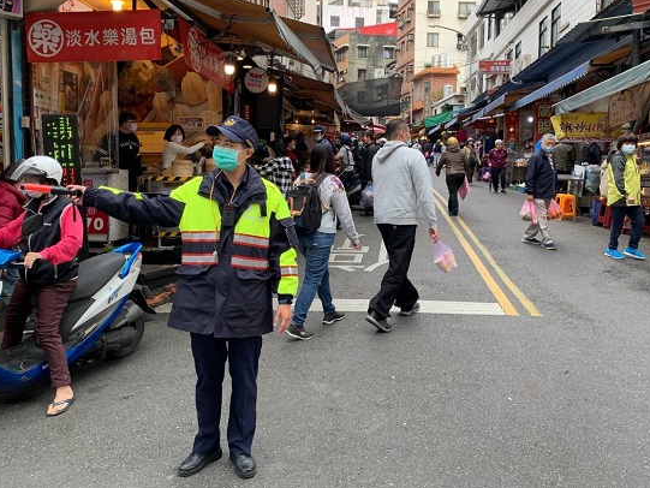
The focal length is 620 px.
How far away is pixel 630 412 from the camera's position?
416cm

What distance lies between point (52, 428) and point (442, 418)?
2519 millimetres

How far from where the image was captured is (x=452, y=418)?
13.3ft

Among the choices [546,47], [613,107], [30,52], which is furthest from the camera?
[546,47]

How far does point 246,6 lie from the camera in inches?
337

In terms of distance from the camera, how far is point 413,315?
6496 millimetres

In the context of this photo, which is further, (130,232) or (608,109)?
(608,109)

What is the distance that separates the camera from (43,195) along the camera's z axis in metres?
4.10

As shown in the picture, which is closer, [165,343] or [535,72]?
[165,343]

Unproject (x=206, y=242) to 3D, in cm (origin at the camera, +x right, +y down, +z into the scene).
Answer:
(-61, -1, 317)

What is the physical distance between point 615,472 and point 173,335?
3920 mm

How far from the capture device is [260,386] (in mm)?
4602

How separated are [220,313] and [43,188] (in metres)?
1.14

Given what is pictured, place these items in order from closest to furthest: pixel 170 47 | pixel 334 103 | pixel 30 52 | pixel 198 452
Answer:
pixel 198 452 < pixel 30 52 < pixel 170 47 < pixel 334 103

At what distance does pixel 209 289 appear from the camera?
321cm

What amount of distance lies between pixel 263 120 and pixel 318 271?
401 inches

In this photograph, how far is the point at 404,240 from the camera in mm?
5944

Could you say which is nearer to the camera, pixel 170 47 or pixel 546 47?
pixel 170 47

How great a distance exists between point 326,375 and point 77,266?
6.73 ft

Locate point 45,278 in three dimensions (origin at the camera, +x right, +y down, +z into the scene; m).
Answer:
(-1.92, 0.23, 4.21)

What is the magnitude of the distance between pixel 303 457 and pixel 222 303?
108cm

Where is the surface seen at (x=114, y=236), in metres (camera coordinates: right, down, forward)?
(-2.69, -0.10, 7.86)

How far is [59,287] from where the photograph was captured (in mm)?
4339
